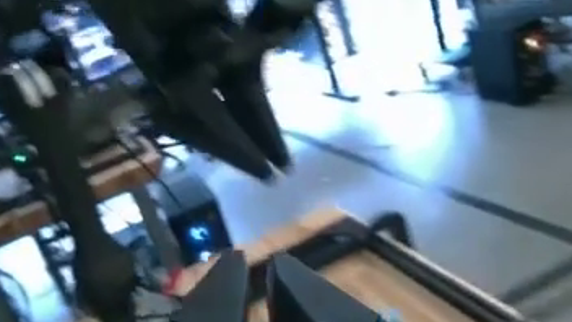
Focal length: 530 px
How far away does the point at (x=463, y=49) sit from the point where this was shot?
4430 mm.

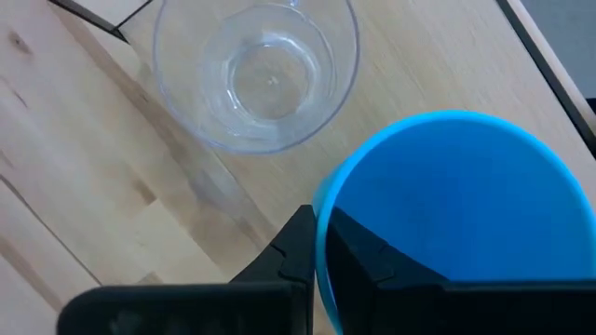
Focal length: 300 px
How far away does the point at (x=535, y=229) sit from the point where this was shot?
114 mm.

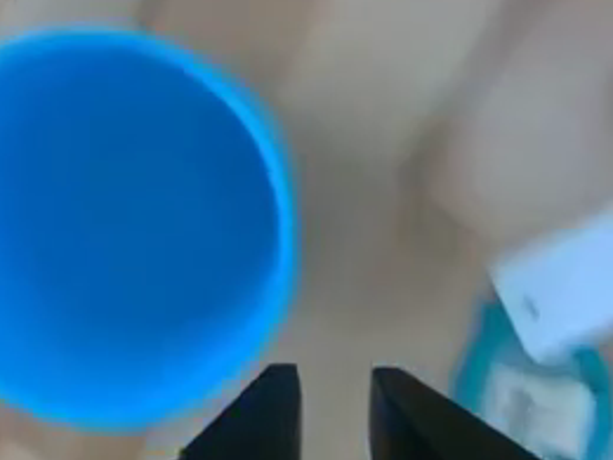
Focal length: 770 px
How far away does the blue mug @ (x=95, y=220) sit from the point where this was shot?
264 mm.

